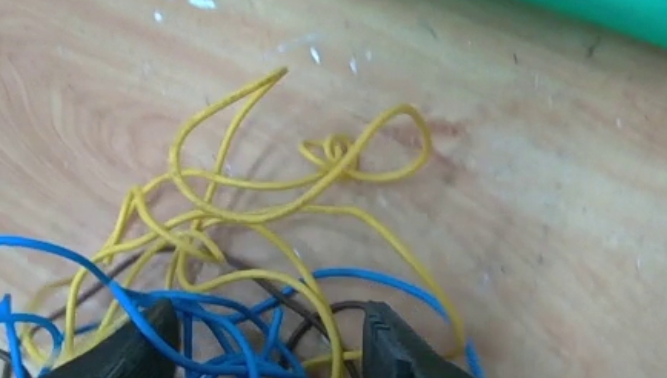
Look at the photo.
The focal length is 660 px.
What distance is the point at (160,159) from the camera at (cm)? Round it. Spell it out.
Eighteen centimetres
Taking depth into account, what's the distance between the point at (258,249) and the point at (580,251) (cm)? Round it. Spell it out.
Eight centimetres
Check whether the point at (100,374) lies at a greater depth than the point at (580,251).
No
